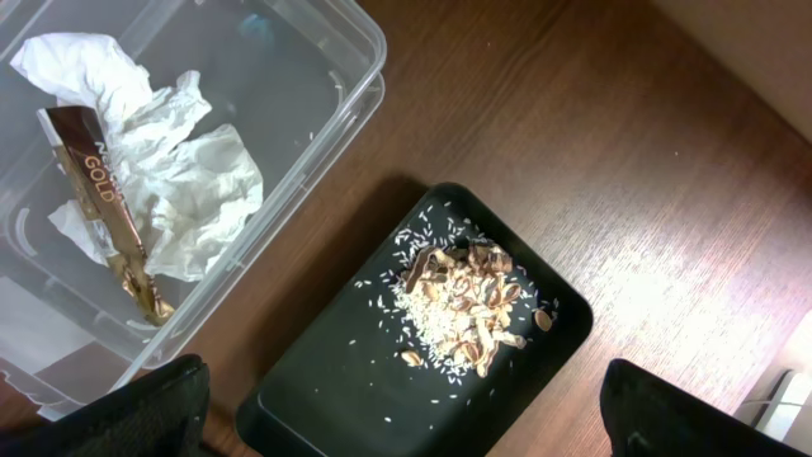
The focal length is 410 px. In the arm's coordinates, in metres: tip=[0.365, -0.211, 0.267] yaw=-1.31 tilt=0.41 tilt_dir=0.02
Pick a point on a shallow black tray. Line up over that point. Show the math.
Shallow black tray: at (339, 385)
Where the gripper would land: (372, 258)
Gap right in the image ≈ -0.030 m
Gap up in the image ≈ -0.115 m
Image right, in the arm's axes = (cos(yaw), sin(yaw)) = (cos(-1.31), sin(-1.31)) = (0.258, -0.966)
Image up, in the arm's axes = (-sin(yaw), cos(yaw)) = (0.966, 0.258)
Move = gap right × image right + gap up × image up = -0.030 × (0.258, -0.966) + (-0.115) × (0.966, 0.258) = (-0.119, -0.001) m
New position = tip + move = (0.365, -0.211) + (-0.119, -0.001) = (0.246, -0.212) m
Length of the move = √((-0.119)² + (-0.001)²) = 0.119 m
Lined up to begin with (within 0.02 m)? 0.119 ≥ 0.02, so no
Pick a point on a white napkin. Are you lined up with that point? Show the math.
White napkin: at (190, 183)
Where the gripper would land: (372, 258)
Gap right in the image ≈ -0.145 m
Gap up in the image ≈ 0.062 m
Image right, in the arm's axes = (cos(yaw), sin(yaw)) = (cos(-1.31), sin(-1.31)) = (0.258, -0.966)
Image up, in the arm's axes = (-sin(yaw), cos(yaw)) = (0.966, 0.258)
Move = gap right × image right + gap up × image up = -0.145 × (0.258, -0.966) + 0.062 × (0.966, 0.258) = (0.022, 0.156) m
New position = tip + move = (0.365, -0.211) + (0.022, 0.156) = (0.387, -0.055) m
Length of the move = √(0.022² + 0.156²) = 0.158 m
Lined up (within 0.02 m)? 0.158 ≥ 0.02, so no
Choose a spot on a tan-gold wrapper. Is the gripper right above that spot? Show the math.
Tan-gold wrapper: at (71, 127)
Where the gripper would land: (372, 258)
Gap right in the image ≈ -0.206 m
Gap up in the image ≈ 0.097 m
Image right, in the arm's axes = (cos(yaw), sin(yaw)) = (cos(-1.31), sin(-1.31)) = (0.258, -0.966)
Image up, in the arm's axes = (-sin(yaw), cos(yaw)) = (0.966, 0.258)
Move = gap right × image right + gap up × image up = -0.206 × (0.258, -0.966) + 0.097 × (0.966, 0.258) = (0.041, 0.224) m
New position = tip + move = (0.365, -0.211) + (0.041, 0.224) = (0.406, 0.013) m
Length of the move = √(0.041² + 0.224²) = 0.228 m
Lined up (within 0.02 m)? 0.228 ≥ 0.02, so no
